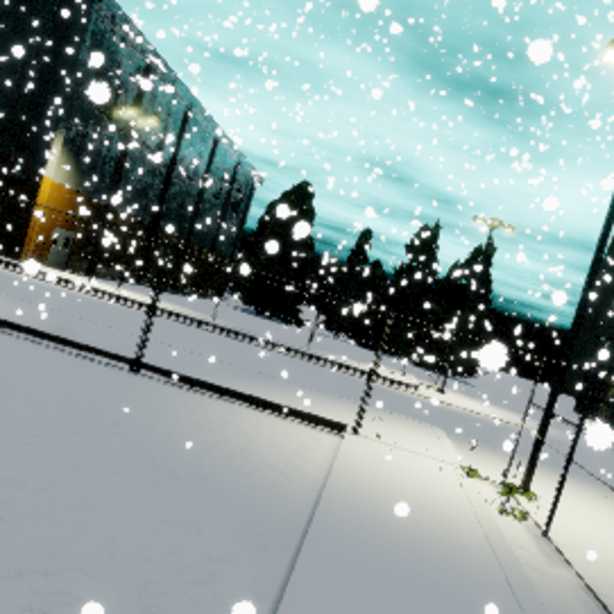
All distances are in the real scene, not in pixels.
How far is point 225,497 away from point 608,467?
2289 cm

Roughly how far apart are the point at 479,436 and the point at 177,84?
4062 centimetres

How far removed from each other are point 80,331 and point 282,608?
50.7 ft

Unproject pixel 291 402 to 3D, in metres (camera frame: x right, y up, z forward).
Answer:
(-0.34, -2.51, 18.46)

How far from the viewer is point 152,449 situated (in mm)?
10670

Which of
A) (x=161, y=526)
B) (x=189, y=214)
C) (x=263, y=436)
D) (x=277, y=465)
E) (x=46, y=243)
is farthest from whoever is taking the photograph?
(x=189, y=214)

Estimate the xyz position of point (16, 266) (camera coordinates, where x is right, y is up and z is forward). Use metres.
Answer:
(-15.09, 1.90, 40.21)

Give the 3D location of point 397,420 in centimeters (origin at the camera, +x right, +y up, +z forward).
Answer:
(273, -343, 2106)

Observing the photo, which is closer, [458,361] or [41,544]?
[41,544]

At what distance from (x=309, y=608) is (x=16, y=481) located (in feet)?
11.7

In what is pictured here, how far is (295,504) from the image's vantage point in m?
9.85

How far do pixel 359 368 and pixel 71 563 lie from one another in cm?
3221

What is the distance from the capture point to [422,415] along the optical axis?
26.8 meters

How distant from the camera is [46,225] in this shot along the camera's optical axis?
45.4 metres

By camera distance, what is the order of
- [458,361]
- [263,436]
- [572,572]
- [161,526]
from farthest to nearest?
[458,361]
[263,436]
[572,572]
[161,526]

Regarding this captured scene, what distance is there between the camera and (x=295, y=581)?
22.0ft

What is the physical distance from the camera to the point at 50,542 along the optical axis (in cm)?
653

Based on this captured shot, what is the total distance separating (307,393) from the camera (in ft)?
69.7

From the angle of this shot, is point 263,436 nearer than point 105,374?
Yes

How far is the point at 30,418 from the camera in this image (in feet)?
34.7

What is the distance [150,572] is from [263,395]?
11.8 meters

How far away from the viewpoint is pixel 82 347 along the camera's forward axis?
59.8 feet

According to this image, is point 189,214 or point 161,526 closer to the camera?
point 161,526
